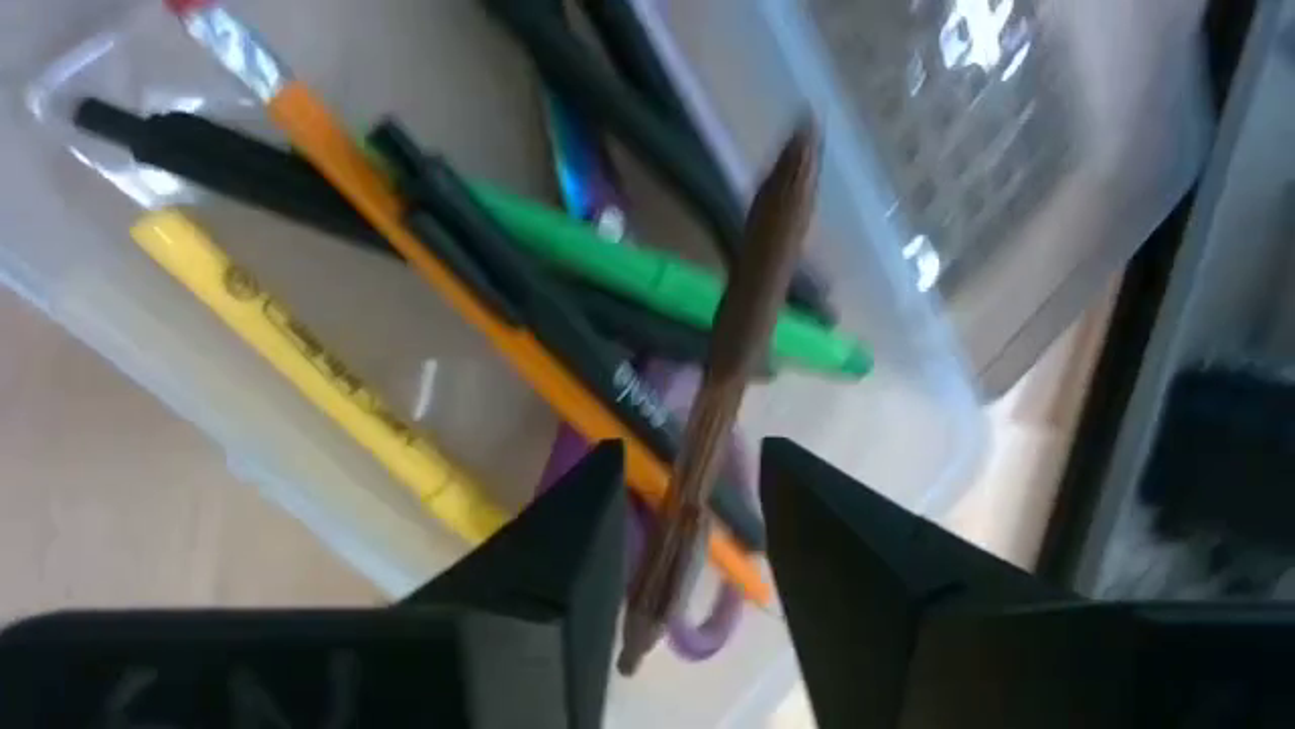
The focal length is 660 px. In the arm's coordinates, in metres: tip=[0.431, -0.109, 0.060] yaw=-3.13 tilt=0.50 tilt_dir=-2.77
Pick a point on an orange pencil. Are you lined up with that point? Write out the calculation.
Orange pencil: at (405, 223)
Where the gripper would land: (684, 463)
Error right in the image ~ -0.040 m
Error up in the image ~ 0.042 m
Image right, in the arm's axes = (cos(yaw), sin(yaw)) = (cos(-3.13), sin(-3.13)) = (-1.000, -0.012)
Image up, in the arm's axes = (-sin(yaw), cos(yaw)) = (0.012, -1.000)
Move = error right * image right + error up * image up = -0.040 * (-1.000, -0.012) + 0.042 * (0.012, -1.000) = (0.041, -0.042) m
New position = tip + move = (0.431, -0.109) + (0.041, -0.042) = (0.472, -0.151) m
Distance to move = sqrt(0.041**2 + (-0.042)**2) = 0.059 m
Lined up (within 0.02 m)? 0.059 >= 0.02, so no
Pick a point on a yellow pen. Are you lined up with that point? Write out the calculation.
Yellow pen: at (298, 337)
Where the gripper would land: (684, 463)
Error right in the image ~ -0.060 m
Error up in the image ~ 0.020 m
Image right, in the arm's axes = (cos(yaw), sin(yaw)) = (cos(-3.13), sin(-3.13)) = (-1.000, -0.012)
Image up, in the arm's axes = (-sin(yaw), cos(yaw)) = (0.012, -1.000)
Move = error right * image right + error up * image up = -0.060 * (-1.000, -0.012) + 0.020 * (0.012, -1.000) = (0.060, -0.019) m
New position = tip + move = (0.431, -0.109) + (0.060, -0.019) = (0.491, -0.128) m
Distance to move = sqrt(0.060**2 + (-0.019)**2) = 0.063 m
Lined up (within 0.02 m)? 0.063 >= 0.02, so no
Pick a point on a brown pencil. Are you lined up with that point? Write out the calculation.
Brown pencil: at (727, 347)
Where the gripper would land: (684, 463)
Error right in the image ~ 0.004 m
Error up in the image ~ 0.022 m
Image right, in the arm's axes = (cos(yaw), sin(yaw)) = (cos(-3.13), sin(-3.13)) = (-1.000, -0.012)
Image up, in the arm's axes = (-sin(yaw), cos(yaw)) = (0.012, -1.000)
Move = error right * image right + error up * image up = 0.004 * (-1.000, -0.012) + 0.022 * (0.012, -1.000) = (-0.004, -0.022) m
New position = tip + move = (0.431, -0.109) + (-0.004, -0.022) = (0.427, -0.131) m
Distance to move = sqrt((-0.004)**2 + (-0.022)**2) = 0.022 m
Lined up (within 0.02 m)? 0.022 >= 0.02, so no
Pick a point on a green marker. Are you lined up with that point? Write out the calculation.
Green marker: at (668, 274)
Where the gripper would land: (684, 463)
Error right in the image ~ 0.016 m (measured in the arm's xy plane; from this camera angle, the point appears left of the landing spot)
Error up in the image ~ 0.031 m
Image right, in the arm's axes = (cos(yaw), sin(yaw)) = (cos(-3.13), sin(-3.13)) = (-1.000, -0.012)
Image up, in the arm's axes = (-sin(yaw), cos(yaw)) = (0.012, -1.000)
Move = error right * image right + error up * image up = 0.016 * (-1.000, -0.012) + 0.031 * (0.012, -1.000) = (-0.016, -0.031) m
New position = tip + move = (0.431, -0.109) + (-0.016, -0.031) = (0.415, -0.140) m
Distance to move = sqrt((-0.016)**2 + (-0.031)**2) = 0.035 m
Lined up (within 0.02 m)? 0.035 >= 0.02, so no
